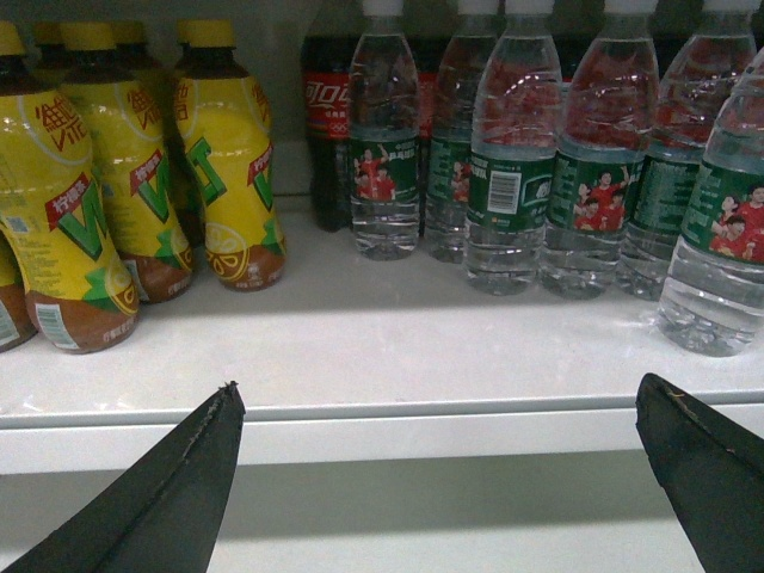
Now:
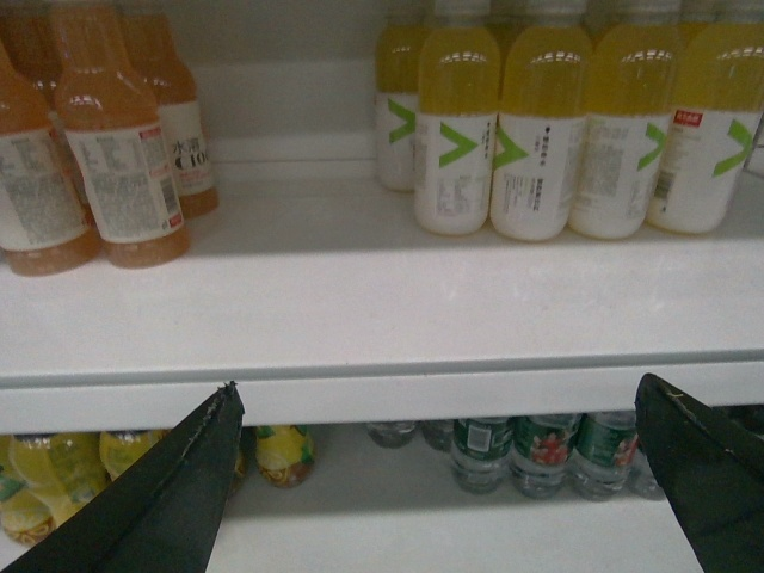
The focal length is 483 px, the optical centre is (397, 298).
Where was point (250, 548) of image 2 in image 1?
[190, 341]
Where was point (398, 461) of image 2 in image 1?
[394, 271]
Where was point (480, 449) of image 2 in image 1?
[505, 213]
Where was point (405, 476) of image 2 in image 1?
[403, 284]
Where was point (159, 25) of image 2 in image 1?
out of view
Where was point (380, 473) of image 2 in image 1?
[370, 280]
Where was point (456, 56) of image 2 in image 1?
out of view
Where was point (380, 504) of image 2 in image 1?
[369, 305]
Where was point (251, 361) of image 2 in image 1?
out of view
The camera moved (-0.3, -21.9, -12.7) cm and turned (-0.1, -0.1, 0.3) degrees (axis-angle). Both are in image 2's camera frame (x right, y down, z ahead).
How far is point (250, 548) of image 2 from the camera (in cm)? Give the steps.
Match in image 1: (190, 341)
Lens distortion: small
Corrected for the turn = (190, 341) rotated by (0.1, 0.1, -0.3) degrees = (191, 341)
Disparity in y = 341 - 548 = -207 px
Pixels from centre = 341 - 298 = 43 px
Depth = (focal length * move down - pixels from centre * move ahead) / disparity = (483 * (-21.9) - 43 * (-12.7)) / (-207) = (-10577.7 - (-546.1)) / (-207) = -10031.6 / (-207) = 48.5 cm
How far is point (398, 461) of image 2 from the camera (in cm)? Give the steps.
Match in image 1: (394, 271)
Lens distortion: small
Corrected for the turn = (394, 271) rotated by (0.1, 0.1, -0.3) degrees = (395, 270)
Disparity in y = 270 - 461 = -191 px
Pixels from centre = 270 - 298 = -28 px
Depth = (focal length * move down - pixels from centre * move ahead) / disparity = (483 * (-21.9) - (-28) * (-12.7)) / (-191) = (-10577.7 - 355.6) / (-191) = -10933.3 / (-191) = 57.2 cm
